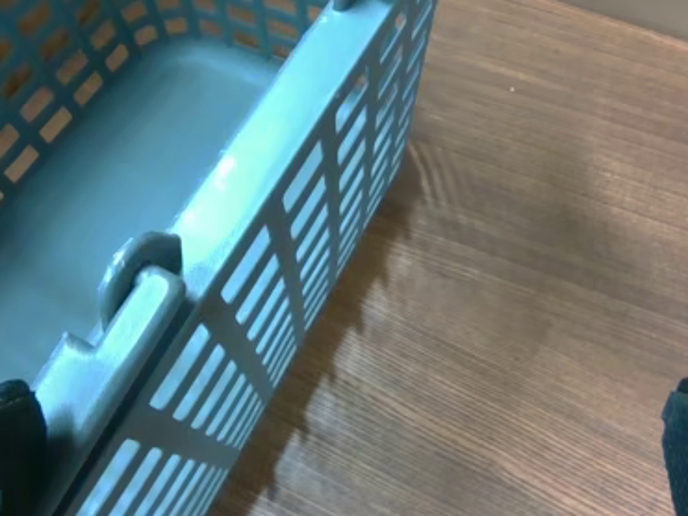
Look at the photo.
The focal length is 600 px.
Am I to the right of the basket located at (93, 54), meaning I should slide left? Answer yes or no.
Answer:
yes
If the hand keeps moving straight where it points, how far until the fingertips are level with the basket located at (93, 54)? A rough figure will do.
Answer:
38 centimetres ahead.
